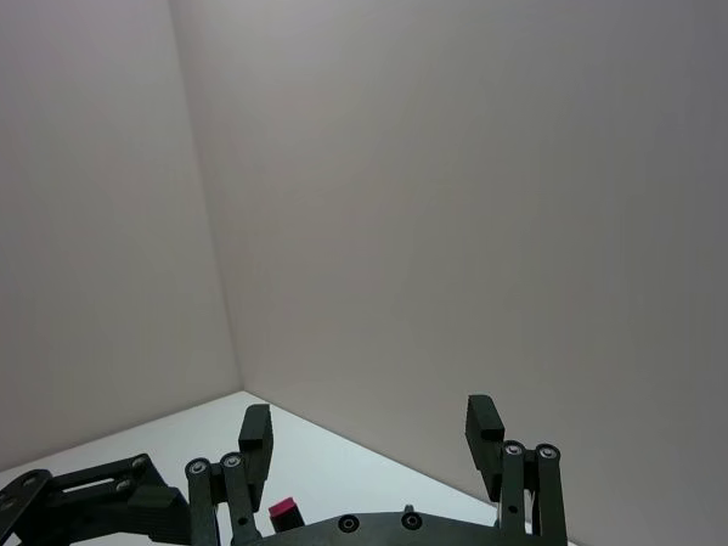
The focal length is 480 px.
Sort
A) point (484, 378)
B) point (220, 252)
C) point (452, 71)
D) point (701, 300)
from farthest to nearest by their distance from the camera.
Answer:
1. point (220, 252)
2. point (484, 378)
3. point (452, 71)
4. point (701, 300)

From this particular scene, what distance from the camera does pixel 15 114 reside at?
70.9 cm

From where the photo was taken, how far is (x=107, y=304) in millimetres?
805

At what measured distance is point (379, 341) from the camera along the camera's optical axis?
0.56m

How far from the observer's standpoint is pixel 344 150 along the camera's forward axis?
535 mm

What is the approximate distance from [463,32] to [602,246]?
200 mm

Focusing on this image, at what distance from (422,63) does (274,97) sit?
27.1cm

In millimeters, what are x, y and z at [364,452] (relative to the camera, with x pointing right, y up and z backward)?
(0, -229, -606)

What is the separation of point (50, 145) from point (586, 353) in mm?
804

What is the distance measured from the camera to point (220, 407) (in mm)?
850

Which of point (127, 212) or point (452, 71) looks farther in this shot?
point (127, 212)

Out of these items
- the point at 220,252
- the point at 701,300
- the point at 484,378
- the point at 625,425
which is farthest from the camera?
the point at 220,252

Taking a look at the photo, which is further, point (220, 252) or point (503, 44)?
point (220, 252)

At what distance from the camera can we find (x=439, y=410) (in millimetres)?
502

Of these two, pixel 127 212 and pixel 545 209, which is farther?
pixel 127 212

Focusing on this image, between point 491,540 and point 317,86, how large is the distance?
1.727ft

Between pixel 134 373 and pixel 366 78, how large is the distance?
2.162ft

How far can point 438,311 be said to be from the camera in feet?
1.55

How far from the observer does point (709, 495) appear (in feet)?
1.01

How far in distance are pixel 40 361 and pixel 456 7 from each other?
78.2 cm

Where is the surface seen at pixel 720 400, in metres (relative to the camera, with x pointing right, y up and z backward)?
(0.216, -0.078, -0.290)

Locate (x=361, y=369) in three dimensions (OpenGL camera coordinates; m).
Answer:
(-0.003, -0.121, -0.602)

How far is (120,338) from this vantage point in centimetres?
82.1
